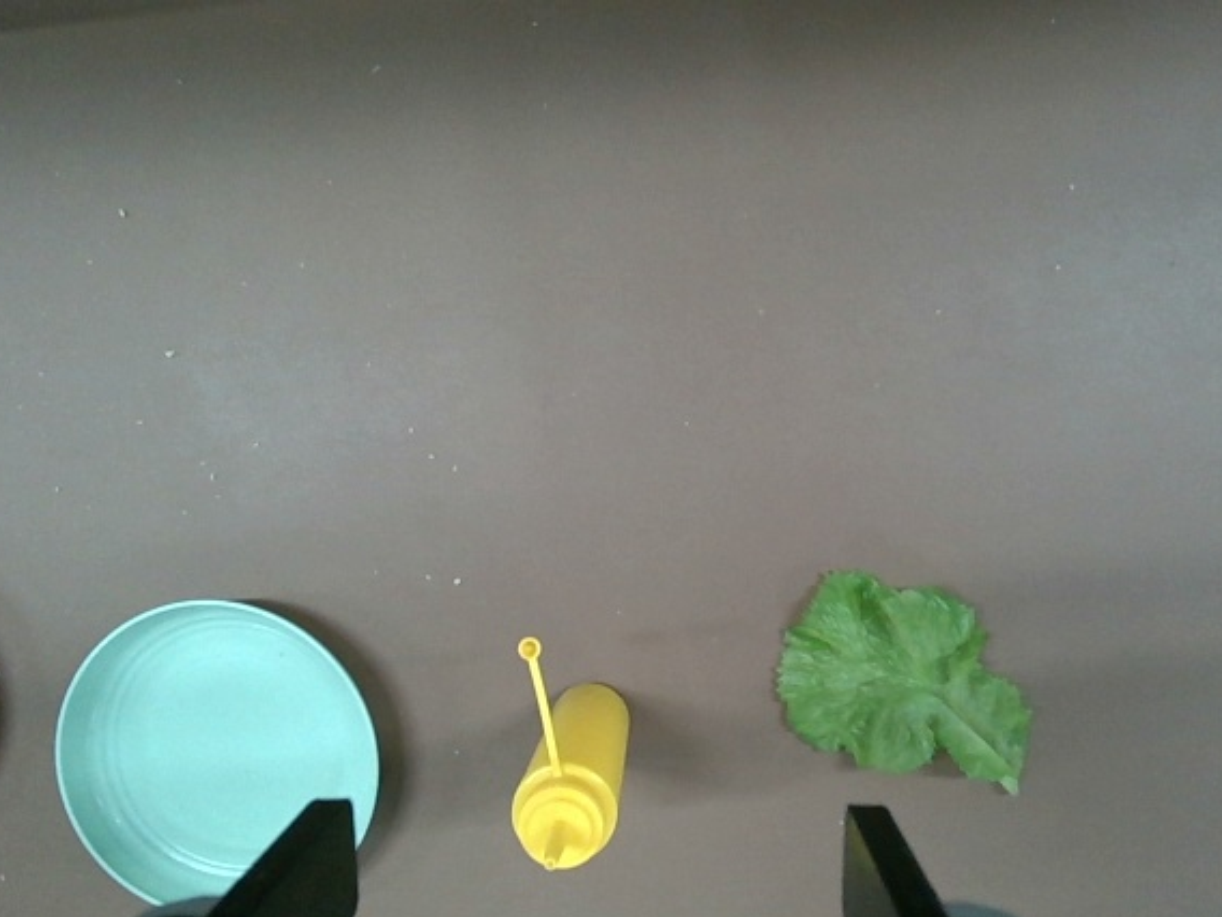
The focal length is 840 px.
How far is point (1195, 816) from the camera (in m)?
0.502
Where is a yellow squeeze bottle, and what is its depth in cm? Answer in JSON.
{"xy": [564, 812], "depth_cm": 35.9}
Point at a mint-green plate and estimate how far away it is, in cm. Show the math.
Location: (211, 720)
Edge pixels: (62, 800), (355, 687)
Apparent span = √((355 − 62)² + (800 − 687)²) = 314 px
Real span ≈ 19.3 cm
Distance from the camera = focal length × real span / apparent span = 840 × 19.3 / 314 = 51.6 cm
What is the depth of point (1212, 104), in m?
0.470
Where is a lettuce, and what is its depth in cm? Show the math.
Location: (885, 683)
Edge pixels: (784, 652), (1022, 702)
Apparent span = √((1022 − 784)² + (702 − 652)²) = 243 px
Real span ≈ 14.4 cm
Distance from the camera = focal length × real span / apparent span = 840 × 14.4 / 243 = 49.8 cm
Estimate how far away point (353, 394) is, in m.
0.502
